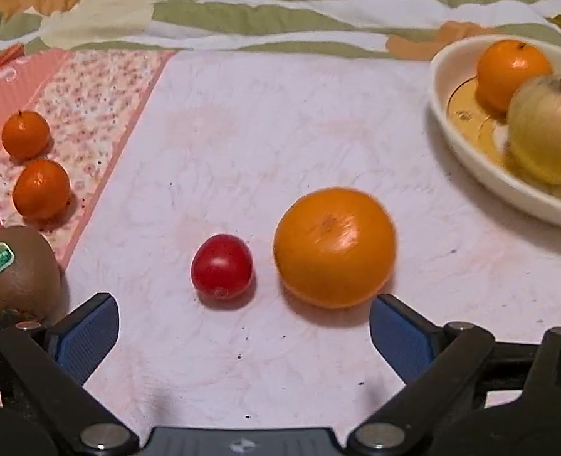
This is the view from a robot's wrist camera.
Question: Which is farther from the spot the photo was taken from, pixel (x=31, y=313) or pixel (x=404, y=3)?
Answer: Pixel (x=404, y=3).

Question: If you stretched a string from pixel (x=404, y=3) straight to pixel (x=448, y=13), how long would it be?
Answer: 85 mm.

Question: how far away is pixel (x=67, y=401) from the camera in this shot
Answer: 65 mm.

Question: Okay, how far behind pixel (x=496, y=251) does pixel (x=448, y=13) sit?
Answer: 508 mm.

